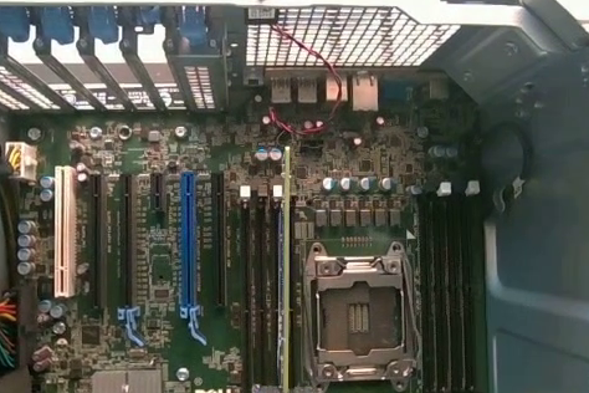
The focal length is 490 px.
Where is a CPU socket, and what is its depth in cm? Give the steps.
Pixel: (358, 319)
Opposite edges: (360, 256), (360, 381)
Apparent size = 381 - 256 = 125 px
True size ~ 8.4 cm
Depth = focal length * true size / apparent size = 490 * 8.4 / 125 = 32.9 cm
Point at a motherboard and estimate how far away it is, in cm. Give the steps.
Pixel: (211, 256)
Opposite edges: (38, 295), (481, 272)
Apparent size = sqrt((481 - 38)**2 + (295 - 272)**2) = 444 px
True size ~ 30.5 cm
Depth = focal length * true size / apparent size = 490 * 30.5 / 444 = 33.7 cm
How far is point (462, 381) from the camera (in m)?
0.336
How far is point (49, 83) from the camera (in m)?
0.275
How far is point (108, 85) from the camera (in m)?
0.279
